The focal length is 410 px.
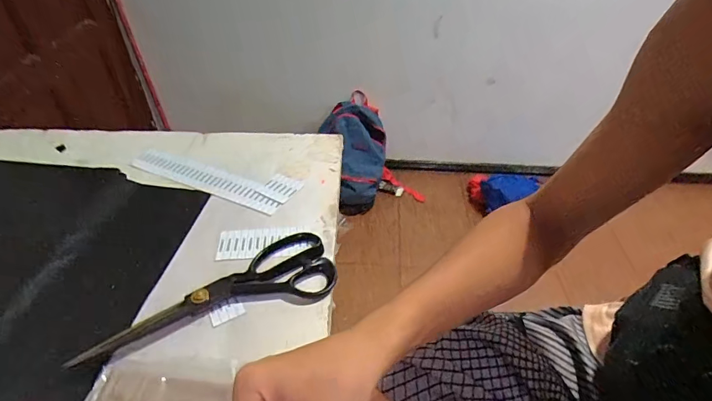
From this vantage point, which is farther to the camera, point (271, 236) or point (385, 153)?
point (385, 153)

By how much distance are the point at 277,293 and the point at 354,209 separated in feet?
4.32

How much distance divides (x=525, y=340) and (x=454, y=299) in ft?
0.47

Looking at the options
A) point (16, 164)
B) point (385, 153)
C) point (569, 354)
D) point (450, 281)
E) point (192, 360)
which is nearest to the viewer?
point (450, 281)

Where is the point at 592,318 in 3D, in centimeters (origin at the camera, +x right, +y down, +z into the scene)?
(25.6, 12.8, 44.7)

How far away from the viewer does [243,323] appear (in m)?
0.39

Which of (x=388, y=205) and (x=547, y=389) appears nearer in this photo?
(x=547, y=389)

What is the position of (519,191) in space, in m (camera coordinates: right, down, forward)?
(0.688, -0.038, 1.736)

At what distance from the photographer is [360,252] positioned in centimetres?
154.0

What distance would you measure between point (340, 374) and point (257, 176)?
35.4cm

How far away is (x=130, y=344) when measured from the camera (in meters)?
0.36

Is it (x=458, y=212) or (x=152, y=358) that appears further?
(x=458, y=212)

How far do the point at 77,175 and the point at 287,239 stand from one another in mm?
303

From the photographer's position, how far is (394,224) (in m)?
1.65

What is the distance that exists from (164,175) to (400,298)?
1.279 ft

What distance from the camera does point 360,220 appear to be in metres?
1.64

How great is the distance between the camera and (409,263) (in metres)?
1.57

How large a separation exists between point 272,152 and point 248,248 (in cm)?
17.3

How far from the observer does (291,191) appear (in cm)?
51.9

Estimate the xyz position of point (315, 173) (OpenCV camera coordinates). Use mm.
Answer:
(-53, -36, 543)

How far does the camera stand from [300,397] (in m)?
0.24

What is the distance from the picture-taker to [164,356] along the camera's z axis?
361 millimetres

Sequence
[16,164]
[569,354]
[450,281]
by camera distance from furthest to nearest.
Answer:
[16,164] > [569,354] > [450,281]
